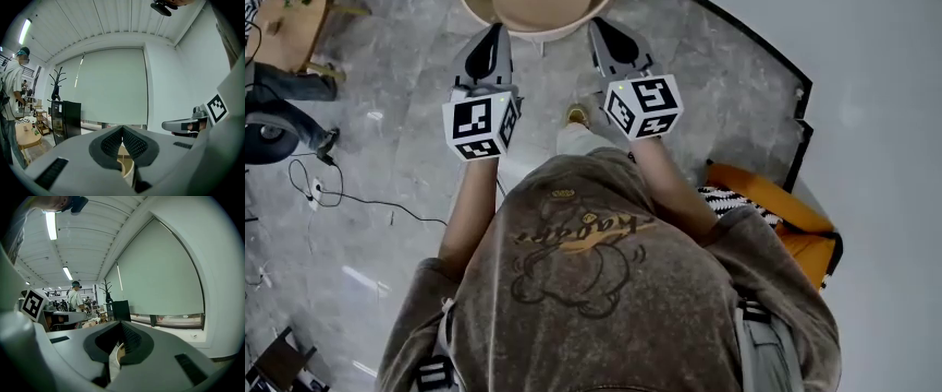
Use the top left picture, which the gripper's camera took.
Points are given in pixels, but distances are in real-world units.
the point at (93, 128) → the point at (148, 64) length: 1931 mm
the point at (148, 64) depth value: 1063 mm
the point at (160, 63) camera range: 989 mm
